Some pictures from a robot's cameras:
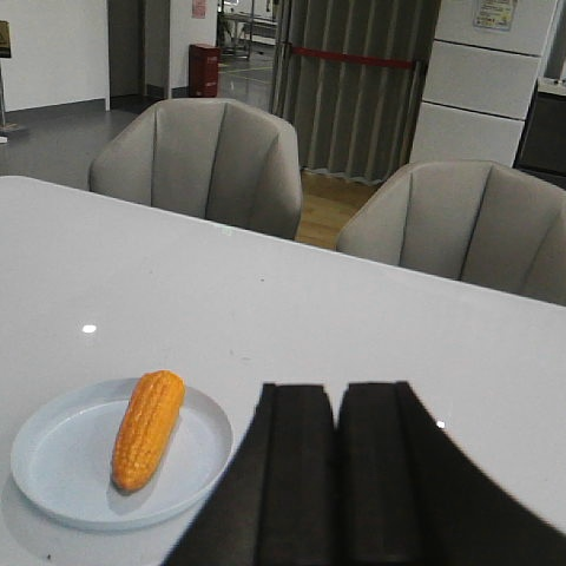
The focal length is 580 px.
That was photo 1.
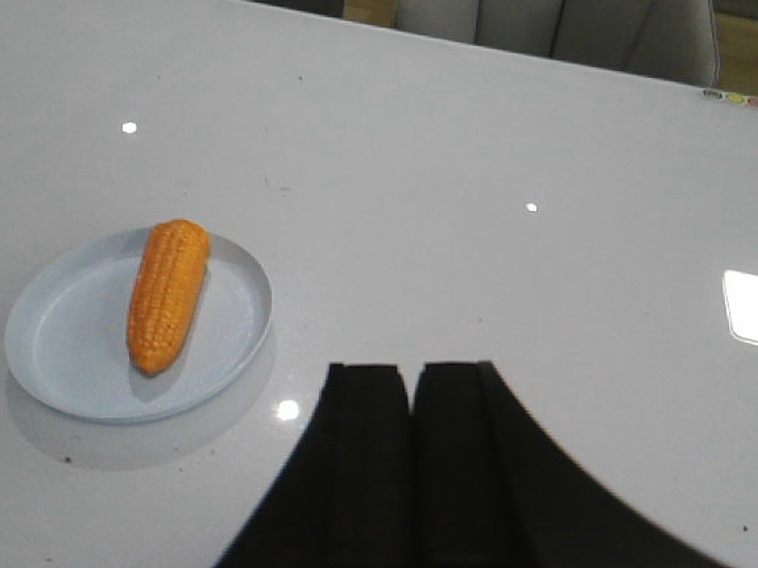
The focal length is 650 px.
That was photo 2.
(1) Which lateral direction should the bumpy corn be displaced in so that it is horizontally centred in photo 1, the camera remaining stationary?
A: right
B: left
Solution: A
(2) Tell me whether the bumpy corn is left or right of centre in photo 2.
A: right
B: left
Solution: B
